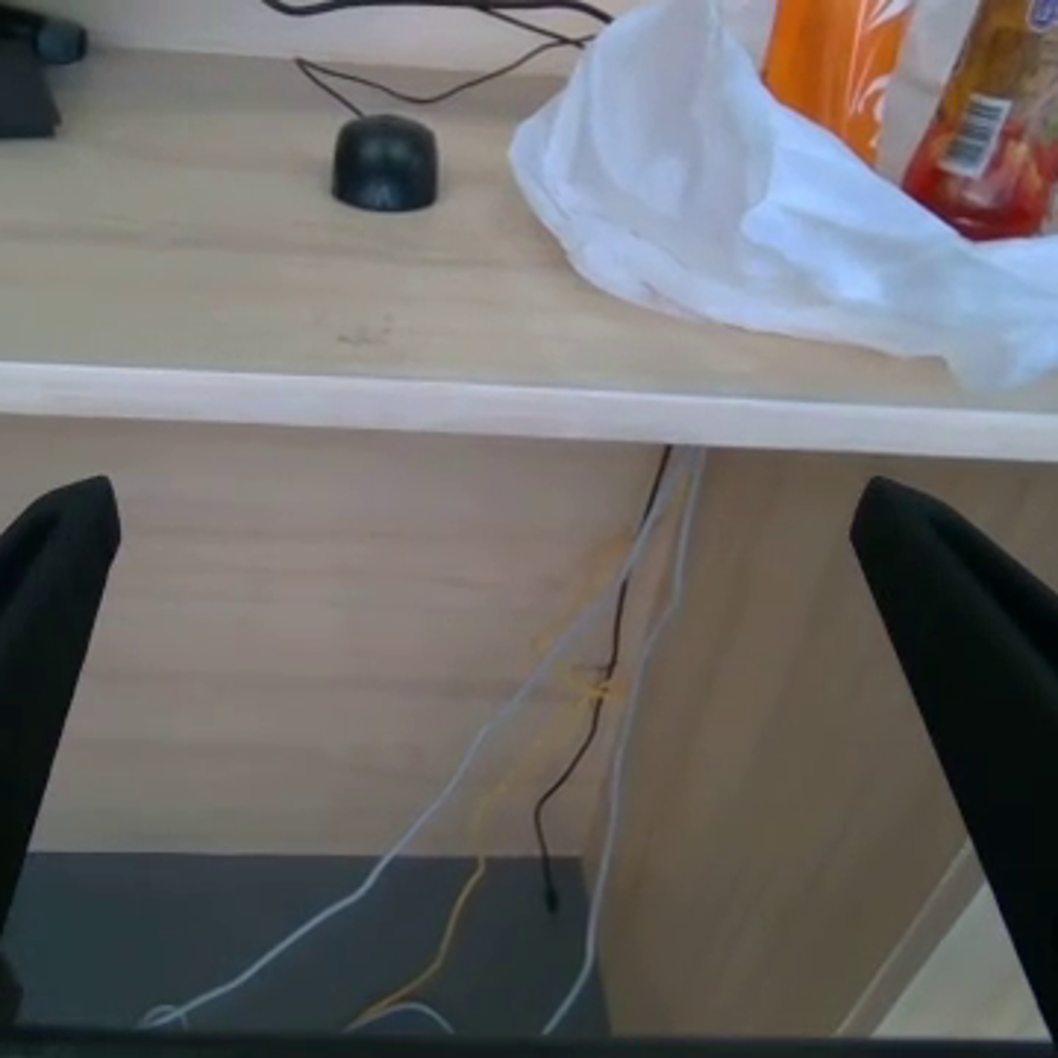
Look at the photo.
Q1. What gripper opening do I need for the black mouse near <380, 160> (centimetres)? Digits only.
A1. 4.7

